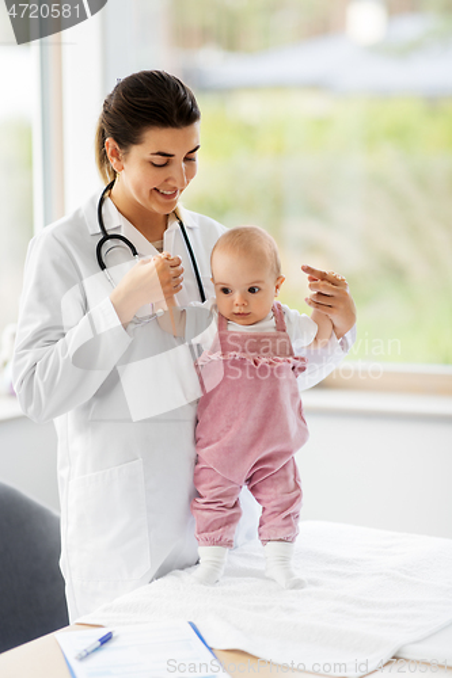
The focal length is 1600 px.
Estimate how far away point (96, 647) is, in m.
2.422
